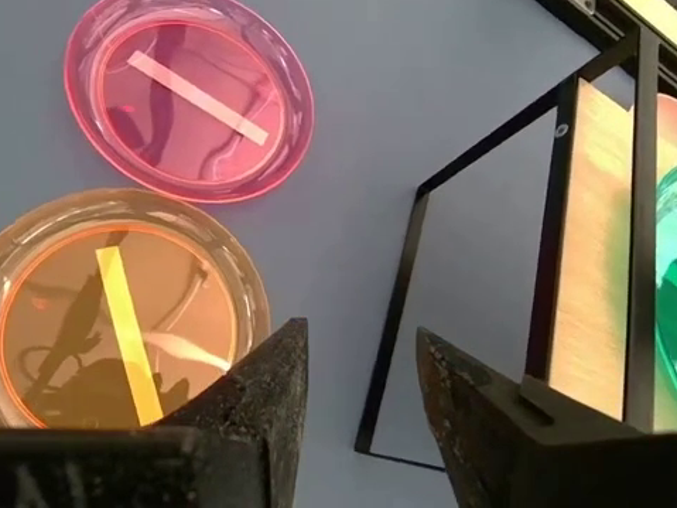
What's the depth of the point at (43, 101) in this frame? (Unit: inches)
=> 10.0 in.
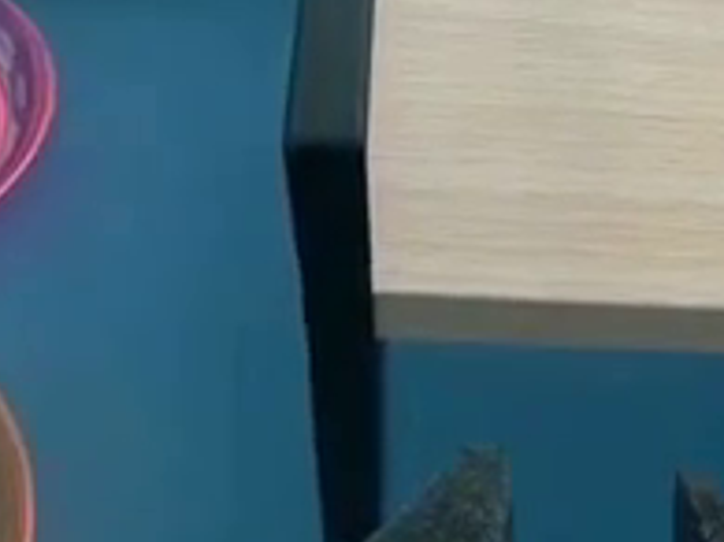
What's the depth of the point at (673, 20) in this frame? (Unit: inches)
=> 9.1 in.
